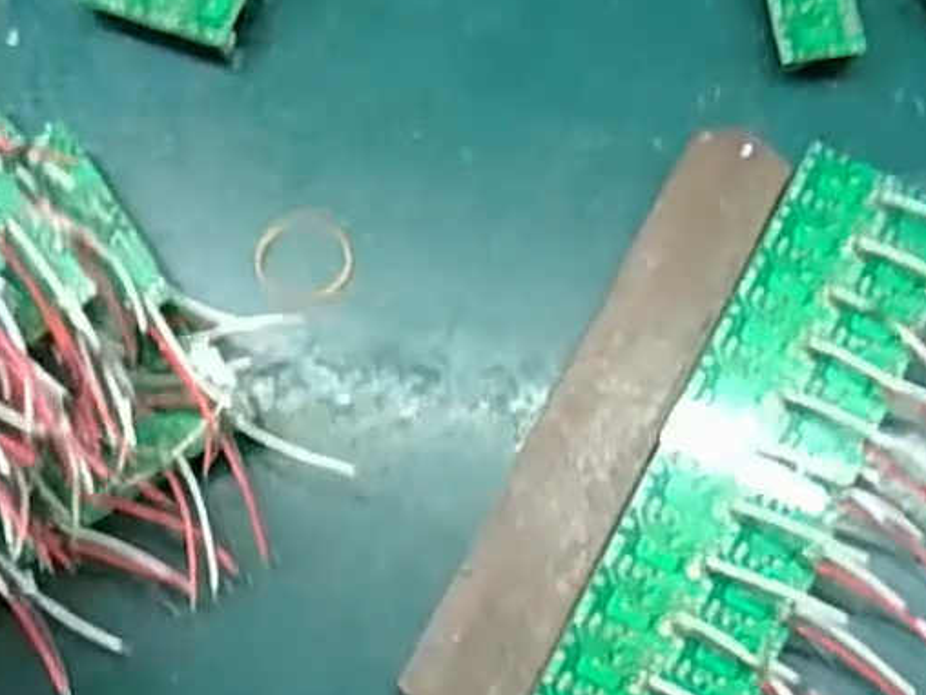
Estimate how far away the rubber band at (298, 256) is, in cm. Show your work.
Edge pixels: (251, 255), (357, 256)
Physical span ≈ 3.4 cm
Span in the image = √((357 − 251)² + (256 − 255)²) = 106 px
Focal length ≈ 1170 px
Depth = focal length × physical span / span in the image = 1170 × 3.4 / 106 = 37.5 cm
